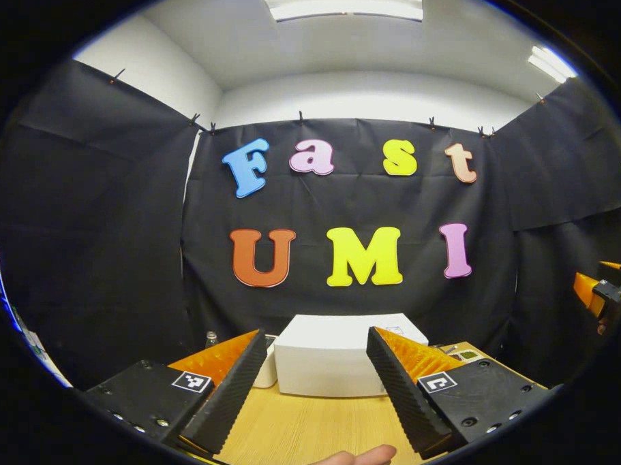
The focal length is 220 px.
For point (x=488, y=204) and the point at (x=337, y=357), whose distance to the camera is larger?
point (x=488, y=204)

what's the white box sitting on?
The white box is sitting on the wooden table.

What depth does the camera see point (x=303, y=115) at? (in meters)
1.108 meters

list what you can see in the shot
I can see big colorful letters, black cloth, clips, a white box, a table, gripper jaws with square markers, ceiling lights and some fingertips.

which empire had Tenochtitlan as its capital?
The Aztec Empire

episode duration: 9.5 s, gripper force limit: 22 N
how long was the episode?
The episode was 9.5 s long.

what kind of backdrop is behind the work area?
Black cloth is hung around the work area as a backdrop.

